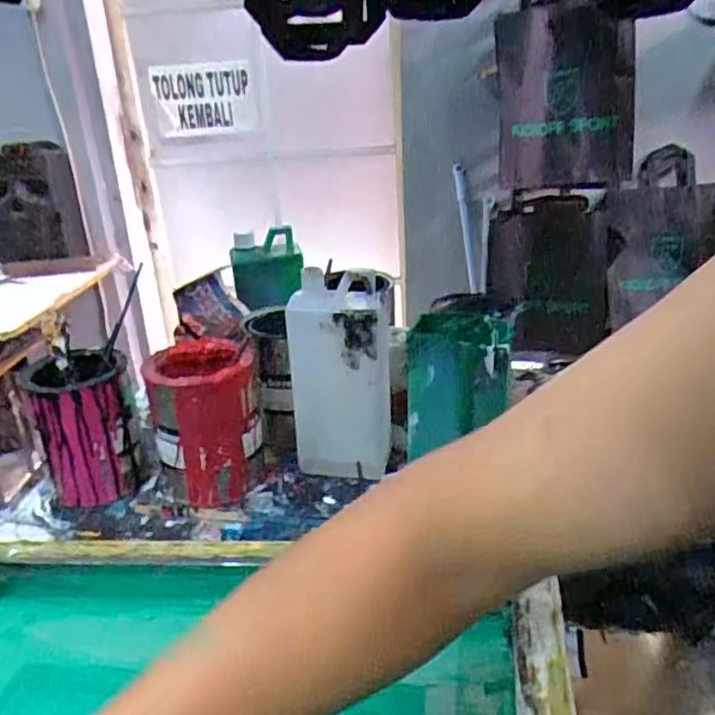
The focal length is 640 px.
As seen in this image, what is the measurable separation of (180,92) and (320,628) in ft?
6.50

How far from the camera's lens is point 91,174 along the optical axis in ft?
6.43

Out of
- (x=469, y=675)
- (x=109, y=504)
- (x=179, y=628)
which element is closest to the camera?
(x=469, y=675)

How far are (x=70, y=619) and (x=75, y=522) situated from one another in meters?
0.19

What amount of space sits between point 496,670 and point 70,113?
1.94 meters

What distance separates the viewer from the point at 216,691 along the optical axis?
0.30m

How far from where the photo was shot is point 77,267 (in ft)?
6.44

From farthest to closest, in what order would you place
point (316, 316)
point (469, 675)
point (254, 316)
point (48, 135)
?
point (48, 135), point (254, 316), point (316, 316), point (469, 675)

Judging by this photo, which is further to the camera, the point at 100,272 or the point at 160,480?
the point at 100,272

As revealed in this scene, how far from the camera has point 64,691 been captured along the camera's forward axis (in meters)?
0.45

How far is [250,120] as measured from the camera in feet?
6.87

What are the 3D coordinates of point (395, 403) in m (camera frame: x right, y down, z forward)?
(0.038, 0.045, 0.624)

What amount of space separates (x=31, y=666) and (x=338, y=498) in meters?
0.30

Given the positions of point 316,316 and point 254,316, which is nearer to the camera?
point 316,316

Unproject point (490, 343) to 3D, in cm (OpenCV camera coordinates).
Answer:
(11.5, -1.2, 55.2)

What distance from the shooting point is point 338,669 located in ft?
1.03

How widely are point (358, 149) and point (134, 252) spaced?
0.84 meters

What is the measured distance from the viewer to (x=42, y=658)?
0.47m

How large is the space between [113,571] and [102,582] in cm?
1.1

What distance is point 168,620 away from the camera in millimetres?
474

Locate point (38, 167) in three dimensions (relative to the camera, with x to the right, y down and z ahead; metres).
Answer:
(-0.928, -0.553, 1.847)

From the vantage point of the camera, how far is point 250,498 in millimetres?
658

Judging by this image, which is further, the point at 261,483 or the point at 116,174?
the point at 116,174
